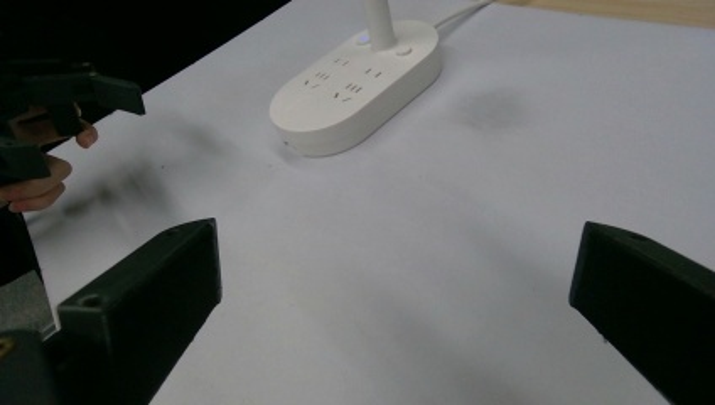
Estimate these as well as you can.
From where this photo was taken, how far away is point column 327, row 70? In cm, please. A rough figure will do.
Looks like 34 cm.
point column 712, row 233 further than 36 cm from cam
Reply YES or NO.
NO
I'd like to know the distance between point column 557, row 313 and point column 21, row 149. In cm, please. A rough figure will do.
~32 cm
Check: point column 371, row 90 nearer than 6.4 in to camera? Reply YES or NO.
NO
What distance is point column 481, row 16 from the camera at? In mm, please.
Its depth is about 388 mm.
